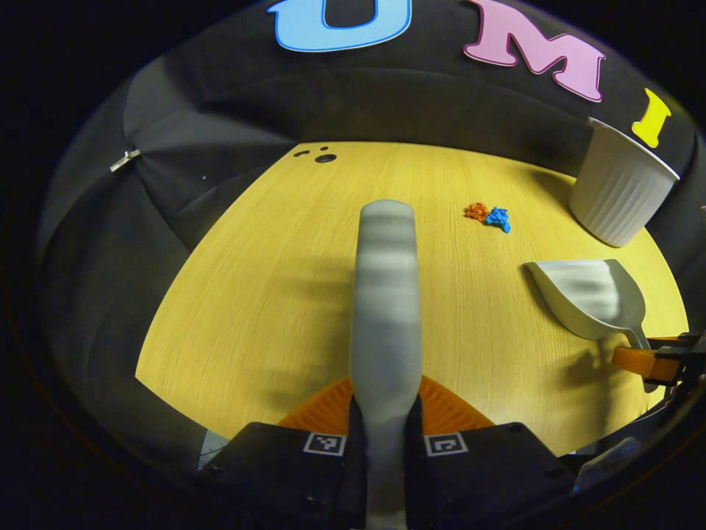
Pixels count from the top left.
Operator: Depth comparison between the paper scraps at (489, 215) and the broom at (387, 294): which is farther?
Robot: paper scraps
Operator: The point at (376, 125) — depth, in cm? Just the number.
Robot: 50.9
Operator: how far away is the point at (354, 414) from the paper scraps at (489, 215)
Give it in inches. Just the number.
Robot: 14.6
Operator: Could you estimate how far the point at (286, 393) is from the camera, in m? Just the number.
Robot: 0.203
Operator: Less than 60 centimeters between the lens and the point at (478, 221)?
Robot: yes
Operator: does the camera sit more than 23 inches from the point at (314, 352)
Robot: no
